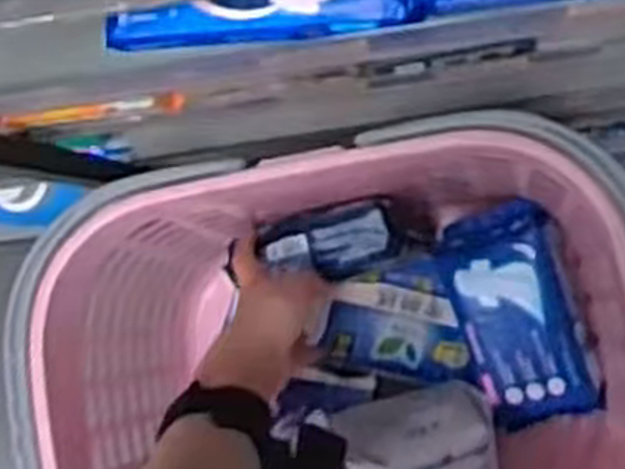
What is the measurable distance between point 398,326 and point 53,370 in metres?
0.270

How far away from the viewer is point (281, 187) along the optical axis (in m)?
0.871

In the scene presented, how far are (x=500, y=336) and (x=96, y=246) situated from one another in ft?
0.982

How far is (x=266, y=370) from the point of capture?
705 millimetres

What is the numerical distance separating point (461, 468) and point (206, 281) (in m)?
0.261

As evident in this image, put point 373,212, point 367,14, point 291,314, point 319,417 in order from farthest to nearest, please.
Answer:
1. point 319,417
2. point 373,212
3. point 291,314
4. point 367,14

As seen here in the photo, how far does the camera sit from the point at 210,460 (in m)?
0.584

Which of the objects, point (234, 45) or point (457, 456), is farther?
point (457, 456)

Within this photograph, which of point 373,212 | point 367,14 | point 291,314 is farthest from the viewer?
point 373,212

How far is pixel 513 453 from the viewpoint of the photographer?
0.966m

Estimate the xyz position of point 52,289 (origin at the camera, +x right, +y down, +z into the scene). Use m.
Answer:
(-0.165, 0.035, 0.755)

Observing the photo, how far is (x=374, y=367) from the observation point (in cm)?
90.9

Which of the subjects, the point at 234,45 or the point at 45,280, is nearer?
the point at 234,45

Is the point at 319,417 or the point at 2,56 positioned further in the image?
the point at 319,417

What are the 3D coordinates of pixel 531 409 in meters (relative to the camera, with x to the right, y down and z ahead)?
(0.163, 0.130, 0.875)

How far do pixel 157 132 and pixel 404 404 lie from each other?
282mm

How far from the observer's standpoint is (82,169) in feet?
3.255

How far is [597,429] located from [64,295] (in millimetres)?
439

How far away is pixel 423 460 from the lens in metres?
0.841

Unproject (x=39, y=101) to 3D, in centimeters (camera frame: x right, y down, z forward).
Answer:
(-14.6, -7.1, 63.7)

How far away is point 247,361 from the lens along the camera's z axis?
0.698 m

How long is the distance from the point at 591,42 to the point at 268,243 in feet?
0.933

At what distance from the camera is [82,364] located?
2.624ft
